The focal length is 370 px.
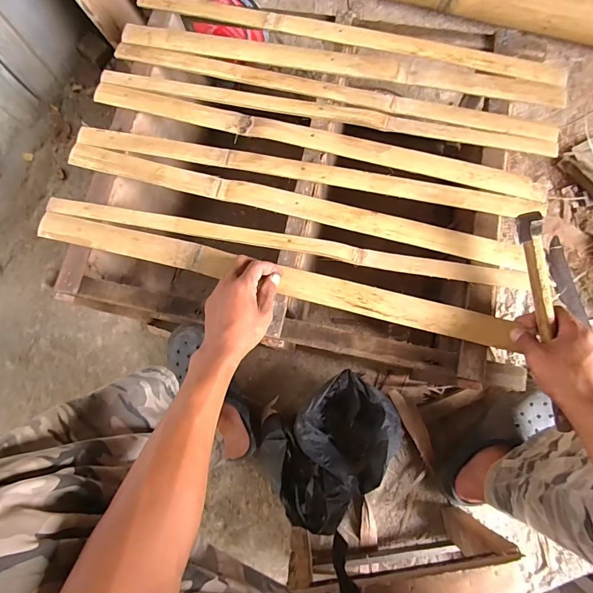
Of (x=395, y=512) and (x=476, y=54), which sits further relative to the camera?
(x=395, y=512)

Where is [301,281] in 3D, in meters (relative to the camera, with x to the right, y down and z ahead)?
(0.007, -0.019, 0.488)

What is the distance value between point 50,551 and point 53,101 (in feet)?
3.326

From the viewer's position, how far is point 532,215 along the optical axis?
411 mm

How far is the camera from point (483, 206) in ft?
1.640

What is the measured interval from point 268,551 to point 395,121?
0.764 m

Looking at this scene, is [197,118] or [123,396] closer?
[123,396]

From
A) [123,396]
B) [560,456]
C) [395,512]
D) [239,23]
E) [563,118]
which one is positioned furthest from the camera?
[563,118]

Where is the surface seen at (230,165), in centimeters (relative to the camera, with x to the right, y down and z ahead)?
(-9.6, -19.2, 53.5)

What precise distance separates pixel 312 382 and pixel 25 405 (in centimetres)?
58.8

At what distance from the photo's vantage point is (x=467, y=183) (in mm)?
510

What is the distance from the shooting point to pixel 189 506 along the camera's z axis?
29.8 centimetres

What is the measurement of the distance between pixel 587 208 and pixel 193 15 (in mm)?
849

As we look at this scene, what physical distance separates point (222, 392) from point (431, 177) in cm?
40.0

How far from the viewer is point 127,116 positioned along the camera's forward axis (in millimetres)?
572

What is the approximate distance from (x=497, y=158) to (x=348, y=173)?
213mm

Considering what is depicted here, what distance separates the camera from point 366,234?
19.77 inches

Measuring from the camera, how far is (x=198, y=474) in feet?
1.043

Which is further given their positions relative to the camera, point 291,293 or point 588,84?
point 588,84

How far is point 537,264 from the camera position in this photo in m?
0.418

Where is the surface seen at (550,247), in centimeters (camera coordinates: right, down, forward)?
(53.7, -10.4, 77.3)

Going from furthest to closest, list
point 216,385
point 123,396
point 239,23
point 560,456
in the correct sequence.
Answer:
point 239,23
point 560,456
point 123,396
point 216,385

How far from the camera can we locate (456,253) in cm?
48.9
